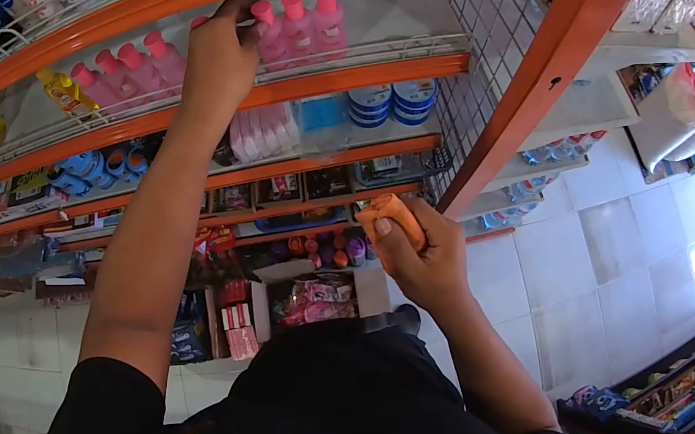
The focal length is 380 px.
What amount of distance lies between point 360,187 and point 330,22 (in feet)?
1.760

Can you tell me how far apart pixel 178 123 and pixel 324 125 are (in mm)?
402

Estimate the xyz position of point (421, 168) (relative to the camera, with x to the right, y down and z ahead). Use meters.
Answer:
(0.186, -0.121, 0.937)

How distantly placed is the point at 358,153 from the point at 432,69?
0.254 m

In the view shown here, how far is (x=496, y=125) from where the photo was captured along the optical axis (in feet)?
1.734

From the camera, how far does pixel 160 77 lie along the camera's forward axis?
42.9 centimetres

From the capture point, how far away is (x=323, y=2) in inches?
15.03

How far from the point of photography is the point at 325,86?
48.8 cm

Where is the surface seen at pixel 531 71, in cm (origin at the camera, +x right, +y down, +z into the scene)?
(22.4, -16.9, 39.0)

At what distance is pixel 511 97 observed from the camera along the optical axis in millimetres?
460

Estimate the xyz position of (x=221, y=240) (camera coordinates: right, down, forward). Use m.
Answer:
(-0.401, 0.079, 1.166)

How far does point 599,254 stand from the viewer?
155.8cm

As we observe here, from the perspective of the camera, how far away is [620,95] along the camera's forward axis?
61.8cm

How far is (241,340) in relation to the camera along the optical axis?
1.245 m

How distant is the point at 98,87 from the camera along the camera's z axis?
403 mm
